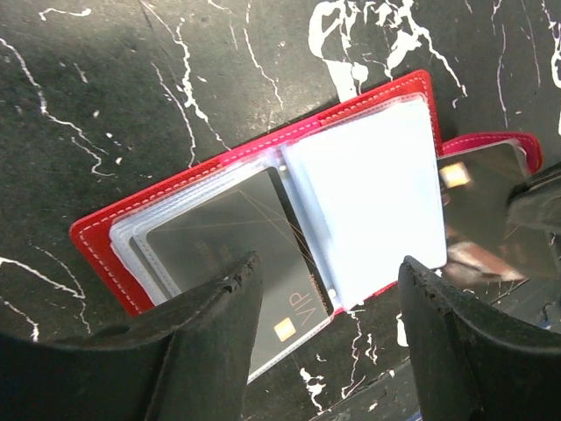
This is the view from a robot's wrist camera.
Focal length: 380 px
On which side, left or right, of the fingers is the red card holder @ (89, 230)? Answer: To grasp the red card holder @ (89, 230), the jaws have to slide left.
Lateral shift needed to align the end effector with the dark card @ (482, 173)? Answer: With respect to the gripper tips, the lateral displacement of the dark card @ (482, 173) is 6.5 cm to the right.
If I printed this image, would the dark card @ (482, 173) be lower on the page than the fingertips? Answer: No.
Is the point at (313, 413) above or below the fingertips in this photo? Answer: The point at (313, 413) appears below the fingertips in the photo.
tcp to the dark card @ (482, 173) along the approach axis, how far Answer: The fingertips would draw even with the dark card @ (482, 173) after a forward move of 3.5 cm.
